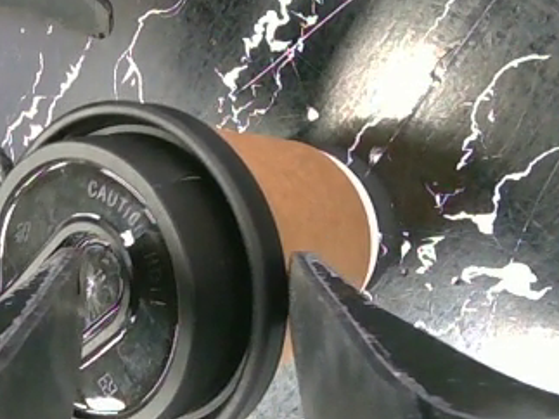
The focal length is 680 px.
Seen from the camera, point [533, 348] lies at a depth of 8in.
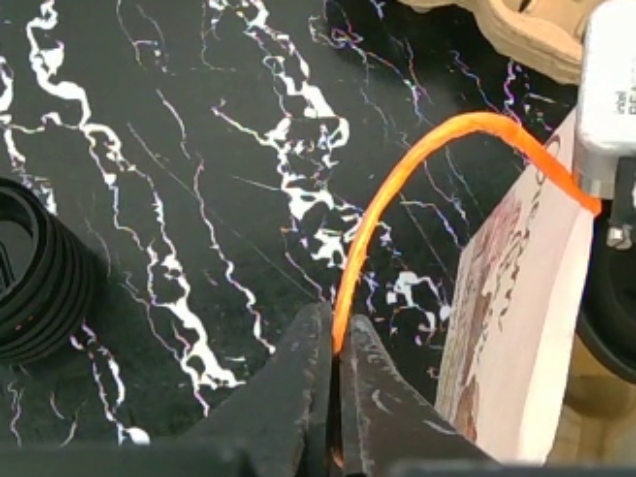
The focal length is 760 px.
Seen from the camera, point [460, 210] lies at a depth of 19in.
